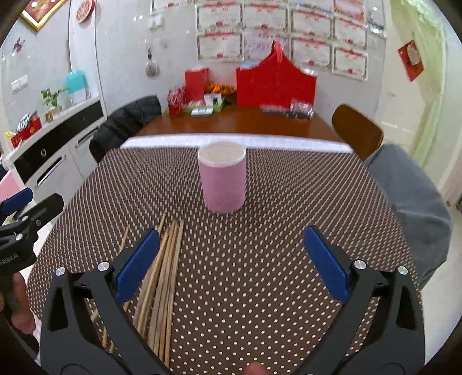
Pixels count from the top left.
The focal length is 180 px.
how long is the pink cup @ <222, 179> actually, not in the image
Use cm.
13 cm
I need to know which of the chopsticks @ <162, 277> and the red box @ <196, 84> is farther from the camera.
the red box
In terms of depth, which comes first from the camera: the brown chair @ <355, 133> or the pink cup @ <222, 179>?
the pink cup
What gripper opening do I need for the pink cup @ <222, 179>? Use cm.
8 cm
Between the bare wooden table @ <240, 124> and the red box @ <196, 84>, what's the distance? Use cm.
42 cm
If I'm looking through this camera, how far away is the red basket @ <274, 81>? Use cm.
76 cm
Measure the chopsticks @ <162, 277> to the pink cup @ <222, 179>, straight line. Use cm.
18 cm
